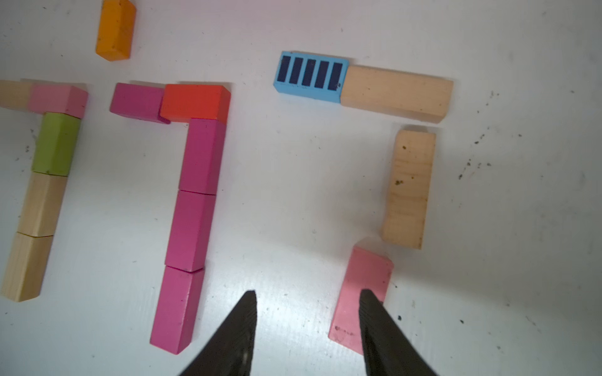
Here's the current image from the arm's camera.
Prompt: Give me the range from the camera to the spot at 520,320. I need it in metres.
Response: ~0.141 m

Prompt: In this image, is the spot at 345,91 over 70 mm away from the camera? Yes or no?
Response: yes

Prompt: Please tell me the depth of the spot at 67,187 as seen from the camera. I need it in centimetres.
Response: ~23.1 cm

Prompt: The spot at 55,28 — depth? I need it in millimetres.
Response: ~267 mm

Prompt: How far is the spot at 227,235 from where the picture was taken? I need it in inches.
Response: ~7.5 in

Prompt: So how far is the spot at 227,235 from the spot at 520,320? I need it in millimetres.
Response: ~224 mm

